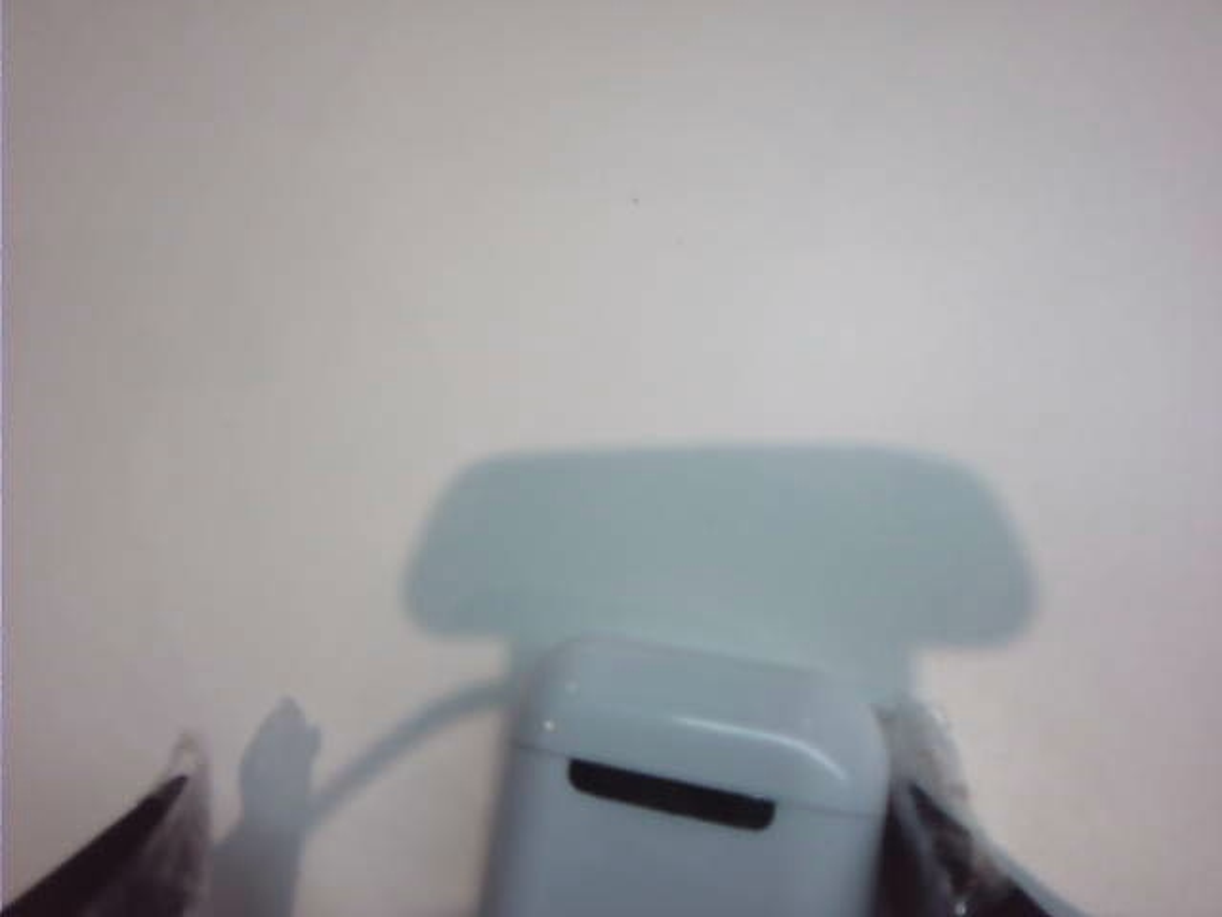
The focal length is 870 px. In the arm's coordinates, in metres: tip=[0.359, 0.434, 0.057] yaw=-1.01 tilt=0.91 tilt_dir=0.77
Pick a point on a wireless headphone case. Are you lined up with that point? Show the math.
Wireless headphone case: at (690, 793)
Spot straight below the gripper: (540, 793)
Error right in the picture: about 0.017 m
Error up in the picture: about 0.000 m
Picture right, in the arm's axes = (cos(yaw), sin(yaw)) = (cos(-1.01), sin(-1.01)) = (0.532, -0.847)
Picture up, in the arm's axes = (-sin(yaw), cos(yaw)) = (0.847, 0.532)
Move = error right * picture right + error up * picture up = 0.017 * (0.532, -0.847) + 0.000 * (0.847, 0.532) = (0.009, -0.014) m
New position = tip + move = (0.359, 0.434) + (0.009, -0.014) = (0.368, 0.420) m
Distance to move = sqrt(0.009^2 + (-0.014)^2) = 0.017 m
Lined up (within 0.02 m)? 0.017 < 0.02, so yes
